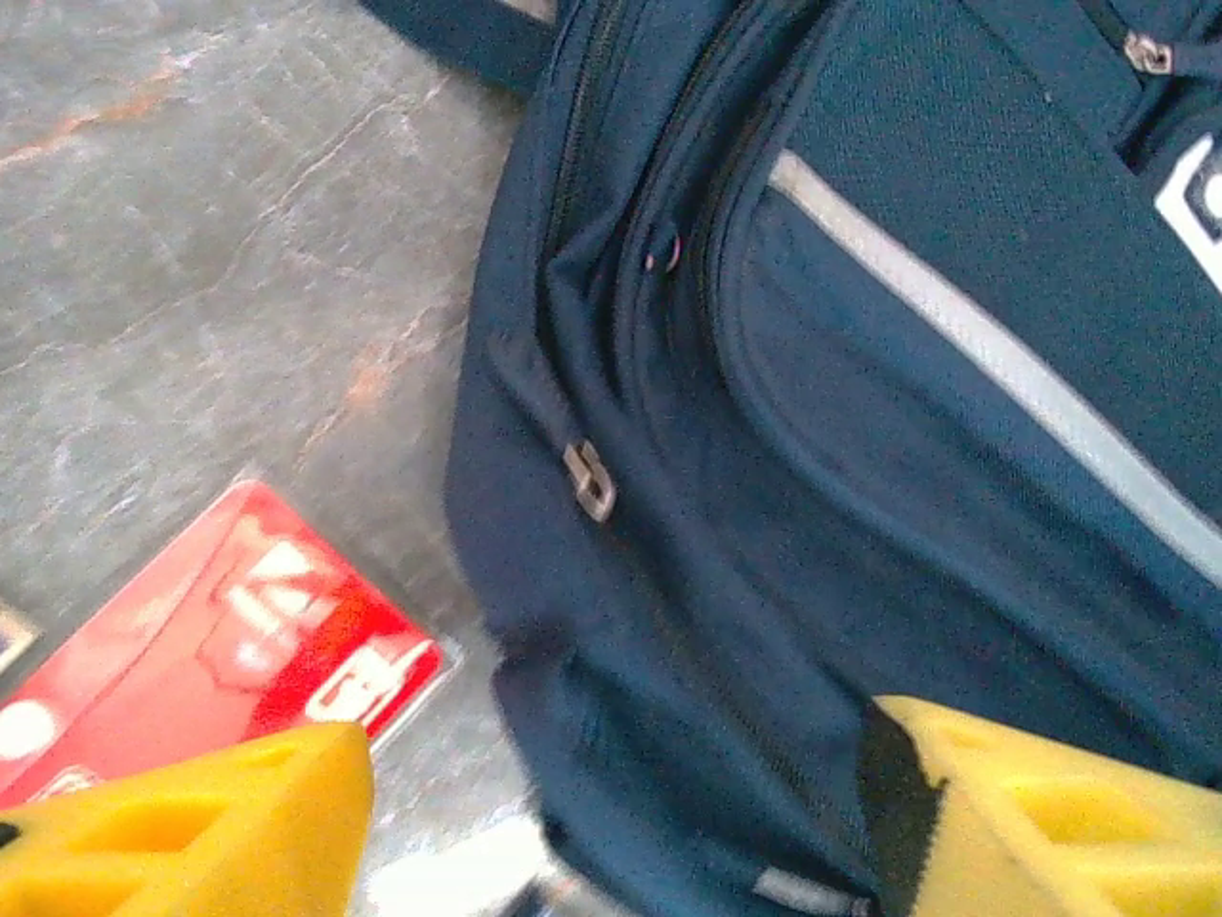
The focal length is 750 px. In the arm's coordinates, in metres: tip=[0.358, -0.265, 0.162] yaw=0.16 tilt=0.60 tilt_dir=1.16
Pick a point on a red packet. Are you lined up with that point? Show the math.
Red packet: at (249, 635)
Going straight down, the gripper lands at: (493, 630)
Offset right in the picture ≈ -0.058 m
Offset up in the picture ≈ -0.008 m
Picture right, in the arm's axes = (cos(yaw), sin(yaw)) = (cos(0.16), sin(0.16)) = (0.987, 0.159)
Picture up, in the arm's axes = (-sin(yaw), cos(yaw)) = (-0.159, 0.987)
Move = offset right × picture right + offset up × picture up = -0.058 × (0.987, 0.159) + (-0.008) × (-0.159, 0.987) = (-0.056, -0.017) m
New position = tip + move = (0.358, -0.265) + (-0.056, -0.017) = (0.302, -0.282) m
Distance to move = √((-0.056)² + (-0.017)²) = 0.059 m
Lined up (within 0.02 m)? 0.059 ≥ 0.02, so no
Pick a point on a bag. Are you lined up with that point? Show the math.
Bag: at (837, 419)
Going straight down, the gripper lands at: (493, 630)
Offset right in the picture ≈ 0.083 m
Offset up in the picture ≈ 0.047 m
Picture right, in the arm's axes = (cos(yaw), sin(yaw)) = (cos(0.16), sin(0.16)) = (0.987, 0.159)
Picture up, in the arm's axes = (-sin(yaw), cos(yaw)) = (-0.159, 0.987)
Move = offset right × picture right + offset up × picture up = 0.083 × (0.987, 0.159) + 0.047 × (-0.159, 0.987) = (0.074, 0.060) m
New position = tip + move = (0.358, -0.265) + (0.074, 0.060) = (0.432, -0.205) m
Distance to move = √(0.074² + 0.060²) = 0.095 m
Lined up (within 0.02 m)? 0.095 ≥ 0.02, so no
